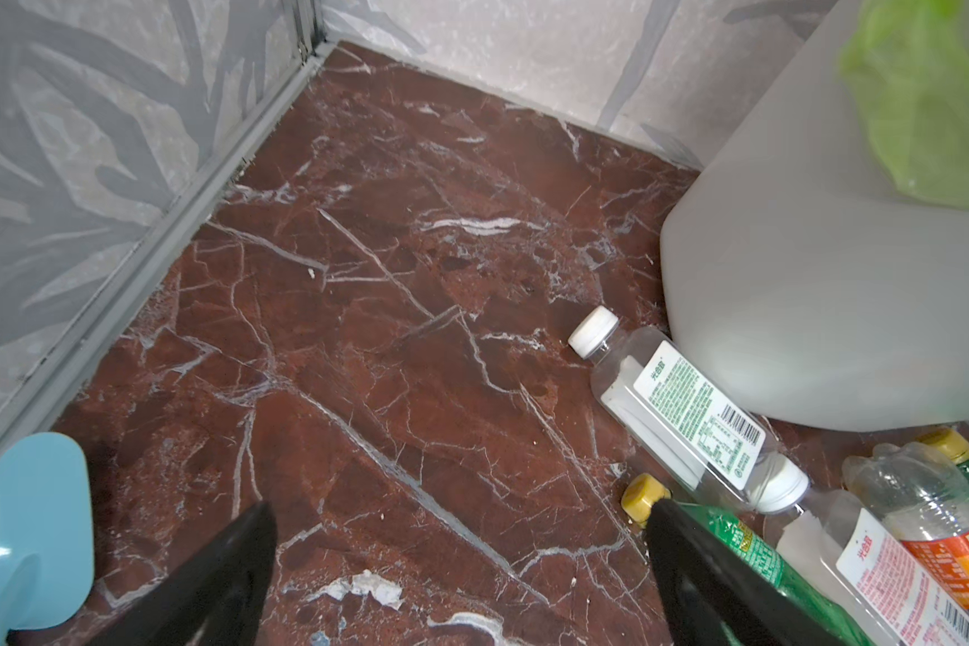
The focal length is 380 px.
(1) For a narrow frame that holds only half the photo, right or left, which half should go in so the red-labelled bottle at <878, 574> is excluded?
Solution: left
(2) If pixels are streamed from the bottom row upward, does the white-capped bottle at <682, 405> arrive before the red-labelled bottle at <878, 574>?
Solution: no
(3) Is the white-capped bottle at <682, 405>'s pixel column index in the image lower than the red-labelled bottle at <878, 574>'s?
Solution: yes
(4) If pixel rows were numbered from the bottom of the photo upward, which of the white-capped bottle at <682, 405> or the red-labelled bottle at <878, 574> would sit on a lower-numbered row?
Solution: the red-labelled bottle
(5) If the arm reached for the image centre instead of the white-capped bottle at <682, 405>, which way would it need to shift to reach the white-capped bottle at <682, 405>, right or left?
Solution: right
